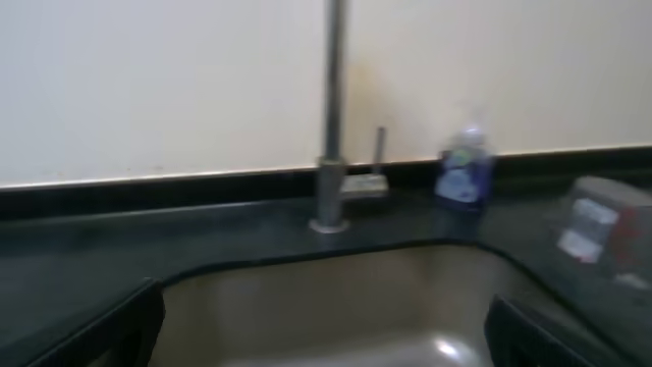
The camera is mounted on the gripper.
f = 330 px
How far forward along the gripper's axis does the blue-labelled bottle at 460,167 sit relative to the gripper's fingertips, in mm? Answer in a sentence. The approach depth from the fingertips to the blue-labelled bottle at 460,167 is about 368 mm.
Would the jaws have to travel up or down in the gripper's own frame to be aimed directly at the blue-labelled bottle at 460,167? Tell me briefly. Go down.
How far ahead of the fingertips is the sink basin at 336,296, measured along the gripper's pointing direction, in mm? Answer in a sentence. Counting only the direction the gripper points, the sink basin at 336,296 is ahead of the jaw tips by 241 mm.
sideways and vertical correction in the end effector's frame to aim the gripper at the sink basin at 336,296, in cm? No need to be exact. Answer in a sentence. Move the gripper 1 cm to the right and 25 cm down.
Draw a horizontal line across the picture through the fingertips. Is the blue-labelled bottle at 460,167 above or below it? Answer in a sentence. The blue-labelled bottle at 460,167 appears above the fingertips in the picture.
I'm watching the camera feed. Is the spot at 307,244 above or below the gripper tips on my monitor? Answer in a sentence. In the photo, the spot at 307,244 is above the gripper tips.
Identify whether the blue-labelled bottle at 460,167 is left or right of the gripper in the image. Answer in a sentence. Relative to the gripper, the blue-labelled bottle at 460,167 is on the right.
